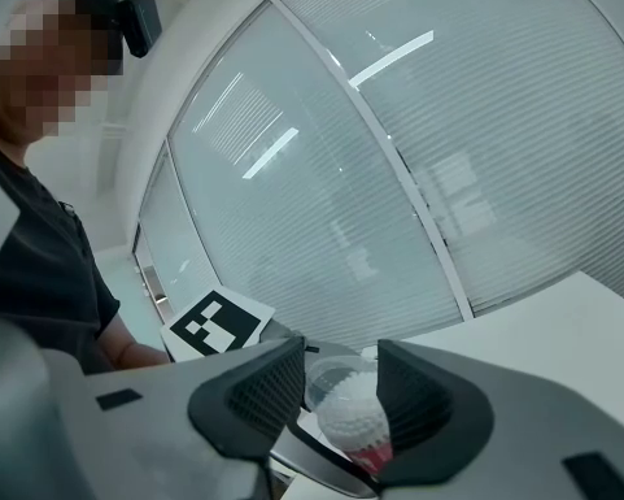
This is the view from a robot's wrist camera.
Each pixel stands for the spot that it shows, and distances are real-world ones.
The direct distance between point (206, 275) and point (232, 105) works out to ninety-three centimetres.
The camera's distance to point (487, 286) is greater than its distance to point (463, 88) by eleven centimetres.
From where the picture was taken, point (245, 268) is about ninety-five centimetres away.
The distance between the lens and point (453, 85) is thirty-six centimetres.
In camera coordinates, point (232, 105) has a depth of seventy-six centimetres.
